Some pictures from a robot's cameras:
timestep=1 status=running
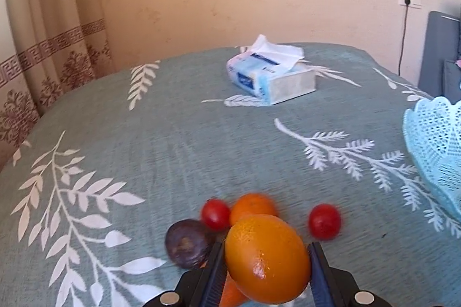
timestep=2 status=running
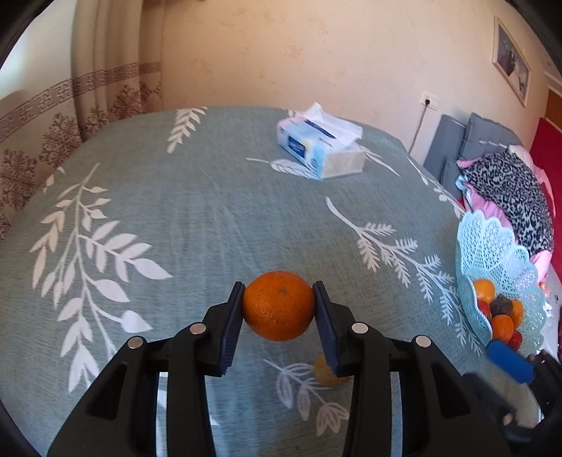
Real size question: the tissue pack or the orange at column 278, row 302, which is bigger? the tissue pack
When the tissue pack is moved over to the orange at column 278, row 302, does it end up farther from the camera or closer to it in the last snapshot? closer
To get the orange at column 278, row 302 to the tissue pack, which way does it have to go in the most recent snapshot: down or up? up
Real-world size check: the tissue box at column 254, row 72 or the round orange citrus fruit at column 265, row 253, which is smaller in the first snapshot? the round orange citrus fruit
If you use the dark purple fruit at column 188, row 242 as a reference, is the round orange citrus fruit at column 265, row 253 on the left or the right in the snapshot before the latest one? right
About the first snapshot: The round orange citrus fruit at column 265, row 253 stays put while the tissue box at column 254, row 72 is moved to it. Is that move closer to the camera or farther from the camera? closer
